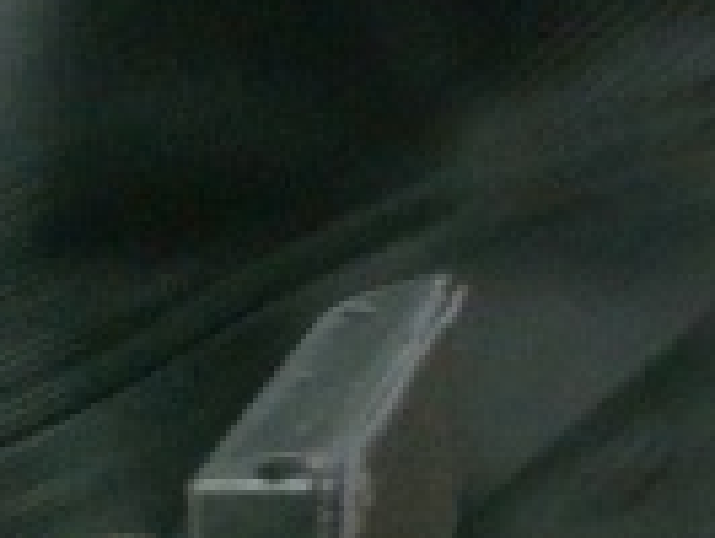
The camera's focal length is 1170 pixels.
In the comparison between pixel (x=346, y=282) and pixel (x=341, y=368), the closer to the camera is pixel (x=341, y=368).
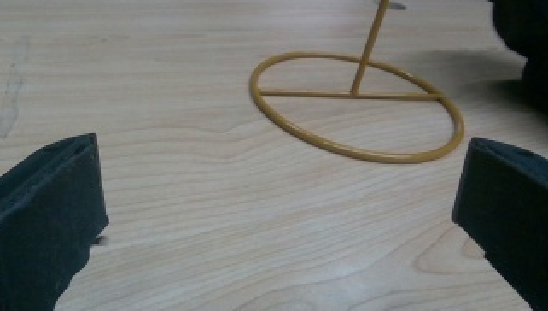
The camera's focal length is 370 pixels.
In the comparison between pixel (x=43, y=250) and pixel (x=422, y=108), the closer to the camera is pixel (x=43, y=250).
